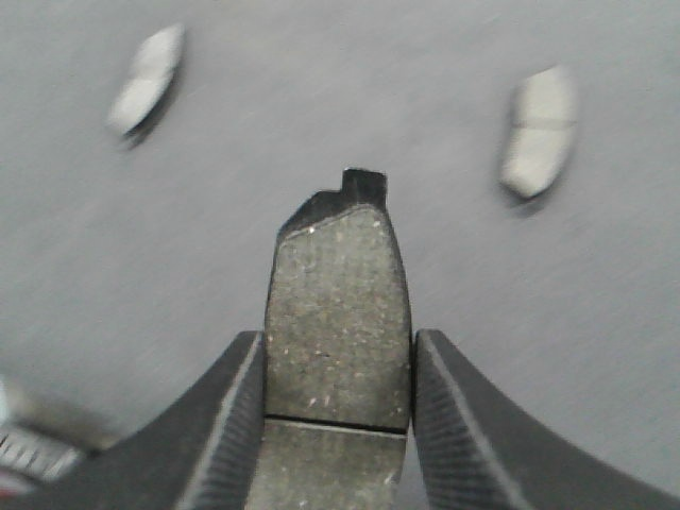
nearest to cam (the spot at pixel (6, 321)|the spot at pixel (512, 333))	The spot at pixel (512, 333).
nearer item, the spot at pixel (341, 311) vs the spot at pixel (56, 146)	The spot at pixel (341, 311).
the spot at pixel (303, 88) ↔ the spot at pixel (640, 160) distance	9.6 inches.
